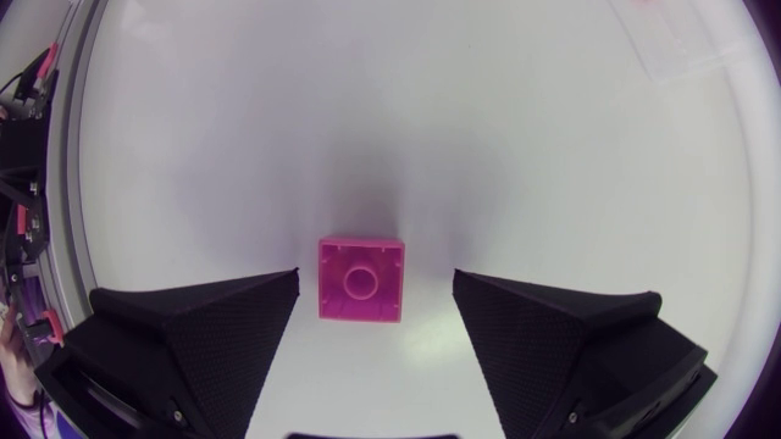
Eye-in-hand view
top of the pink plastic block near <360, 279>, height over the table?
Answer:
Around 2.1 cm
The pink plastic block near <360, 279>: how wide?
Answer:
Around 3.2 cm
